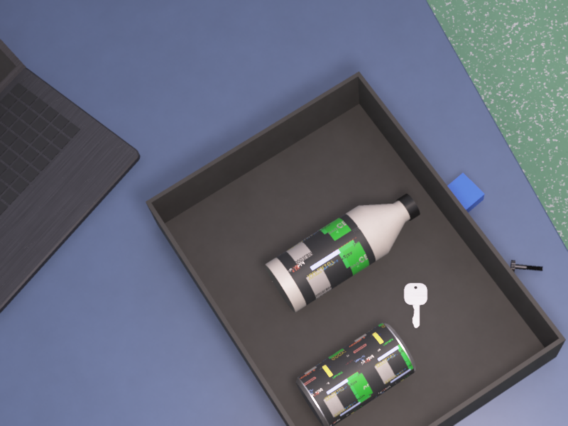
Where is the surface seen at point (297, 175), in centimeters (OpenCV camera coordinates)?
(1.7, -4.6, 140.5)

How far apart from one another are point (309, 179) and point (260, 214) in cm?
7.5

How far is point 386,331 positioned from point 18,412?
1.445 feet

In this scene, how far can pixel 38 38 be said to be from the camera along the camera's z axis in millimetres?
1513

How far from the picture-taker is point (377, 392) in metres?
1.255

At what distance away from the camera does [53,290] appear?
1.379 metres

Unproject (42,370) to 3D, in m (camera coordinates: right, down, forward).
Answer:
(-0.284, 0.186, 1.343)

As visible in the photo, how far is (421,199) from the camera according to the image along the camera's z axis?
138.0 centimetres

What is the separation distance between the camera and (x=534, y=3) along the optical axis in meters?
2.436

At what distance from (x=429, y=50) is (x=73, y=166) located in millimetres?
474

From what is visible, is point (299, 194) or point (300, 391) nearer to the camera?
point (300, 391)

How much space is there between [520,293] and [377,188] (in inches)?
8.98

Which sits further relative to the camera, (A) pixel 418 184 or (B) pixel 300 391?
(A) pixel 418 184

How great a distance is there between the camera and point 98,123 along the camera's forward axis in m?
1.445

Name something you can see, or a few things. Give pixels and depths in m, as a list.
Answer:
- can (356,375): 1.241 m
- bolt (524,267): 1.331 m

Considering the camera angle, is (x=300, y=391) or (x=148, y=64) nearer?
(x=300, y=391)

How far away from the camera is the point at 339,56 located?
1465mm

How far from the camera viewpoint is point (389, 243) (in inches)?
51.81
